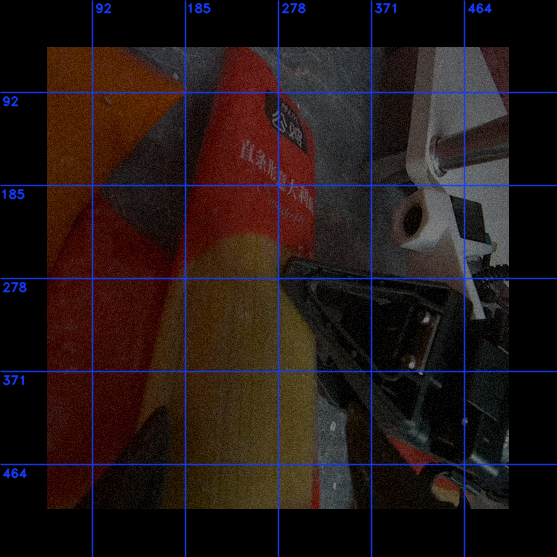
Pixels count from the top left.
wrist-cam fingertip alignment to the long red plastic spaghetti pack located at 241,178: left: 1 centimetre, up: 6 centimetres
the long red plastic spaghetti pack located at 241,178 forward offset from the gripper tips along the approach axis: 7 centimetres
